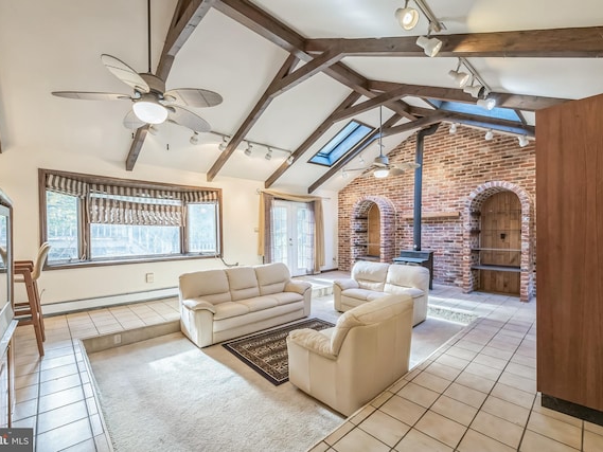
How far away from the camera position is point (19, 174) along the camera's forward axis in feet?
12.9

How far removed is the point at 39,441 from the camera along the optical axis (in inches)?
67.6

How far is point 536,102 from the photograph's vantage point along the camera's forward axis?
324cm

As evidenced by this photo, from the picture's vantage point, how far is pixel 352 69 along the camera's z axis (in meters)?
4.21

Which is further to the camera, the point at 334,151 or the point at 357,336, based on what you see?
the point at 334,151

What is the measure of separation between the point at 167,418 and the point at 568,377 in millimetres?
2886

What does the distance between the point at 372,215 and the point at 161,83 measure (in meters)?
6.68

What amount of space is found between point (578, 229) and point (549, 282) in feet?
1.32

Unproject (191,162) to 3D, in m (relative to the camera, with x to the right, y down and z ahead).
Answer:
(-2.10, -1.21, 5.38)

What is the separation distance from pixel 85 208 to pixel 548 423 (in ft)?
19.9

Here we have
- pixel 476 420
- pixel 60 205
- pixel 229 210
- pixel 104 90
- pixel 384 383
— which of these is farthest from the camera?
pixel 229 210

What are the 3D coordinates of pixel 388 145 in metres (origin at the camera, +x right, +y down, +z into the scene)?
(2.17, -2.01, 7.12)

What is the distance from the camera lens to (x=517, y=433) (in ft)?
5.92

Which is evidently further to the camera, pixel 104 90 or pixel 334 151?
pixel 334 151

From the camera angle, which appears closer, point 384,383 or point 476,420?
point 476,420

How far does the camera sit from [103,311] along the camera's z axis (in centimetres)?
440

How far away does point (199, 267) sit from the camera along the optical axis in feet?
18.8

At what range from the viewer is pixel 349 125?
6.28 m

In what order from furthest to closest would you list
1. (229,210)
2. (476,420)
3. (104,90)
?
1. (229,210)
2. (104,90)
3. (476,420)

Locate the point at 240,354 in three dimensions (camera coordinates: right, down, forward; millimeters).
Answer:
(-700, 1460, 3224)

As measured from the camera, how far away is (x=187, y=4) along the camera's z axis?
104 inches

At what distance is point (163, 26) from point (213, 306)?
3135mm

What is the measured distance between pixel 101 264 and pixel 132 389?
2.83 meters
